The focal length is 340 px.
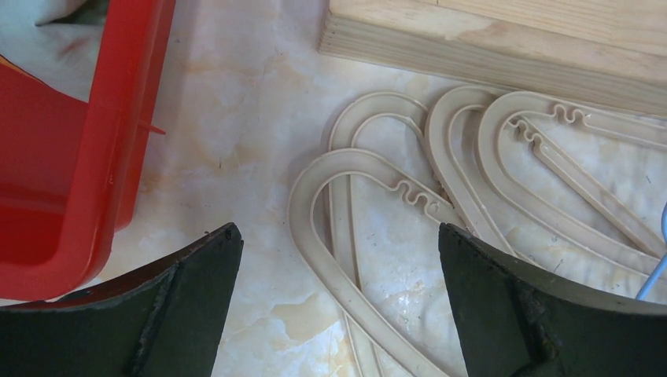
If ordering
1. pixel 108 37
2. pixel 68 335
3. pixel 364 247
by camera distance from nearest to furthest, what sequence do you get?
1. pixel 68 335
2. pixel 108 37
3. pixel 364 247

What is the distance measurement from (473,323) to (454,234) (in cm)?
3.3

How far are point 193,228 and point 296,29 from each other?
0.14 m

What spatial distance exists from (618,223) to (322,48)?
0.25 m

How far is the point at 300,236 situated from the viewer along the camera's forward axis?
20.1 cm

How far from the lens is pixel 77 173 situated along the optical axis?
0.401 feet

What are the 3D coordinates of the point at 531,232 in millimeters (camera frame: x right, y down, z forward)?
(138, 32, 242)

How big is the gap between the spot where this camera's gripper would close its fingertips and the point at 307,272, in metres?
0.08

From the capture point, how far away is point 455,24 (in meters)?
0.17

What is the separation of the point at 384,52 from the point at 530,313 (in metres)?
0.17

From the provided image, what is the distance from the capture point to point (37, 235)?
0.514 ft

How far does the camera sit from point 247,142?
0.21 meters

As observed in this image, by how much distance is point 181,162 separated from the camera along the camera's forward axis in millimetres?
202

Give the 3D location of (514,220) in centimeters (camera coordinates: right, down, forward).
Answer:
(12.4, 2.3, 23.9)

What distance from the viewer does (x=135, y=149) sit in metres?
0.18

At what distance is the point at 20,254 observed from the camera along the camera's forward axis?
12.9cm

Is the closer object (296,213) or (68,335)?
(68,335)

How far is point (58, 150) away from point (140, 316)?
17.0 cm

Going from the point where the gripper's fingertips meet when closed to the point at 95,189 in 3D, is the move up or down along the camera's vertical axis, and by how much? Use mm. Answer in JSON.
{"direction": "up", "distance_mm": 19}

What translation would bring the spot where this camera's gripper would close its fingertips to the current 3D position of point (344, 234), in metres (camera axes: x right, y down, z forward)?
(0.004, 0.010, 0.069)

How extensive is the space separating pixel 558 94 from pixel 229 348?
275 millimetres

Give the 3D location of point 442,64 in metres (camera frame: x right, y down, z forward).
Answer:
(0.064, -0.076, 0.208)

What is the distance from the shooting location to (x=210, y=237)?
12.4cm

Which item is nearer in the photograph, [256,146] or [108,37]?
[108,37]

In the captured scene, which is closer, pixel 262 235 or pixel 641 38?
pixel 262 235

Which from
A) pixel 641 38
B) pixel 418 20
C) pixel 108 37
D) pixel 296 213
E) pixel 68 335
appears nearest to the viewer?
pixel 68 335

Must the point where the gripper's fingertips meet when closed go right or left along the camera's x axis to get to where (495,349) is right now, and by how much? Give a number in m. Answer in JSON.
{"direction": "right", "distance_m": 0.044}
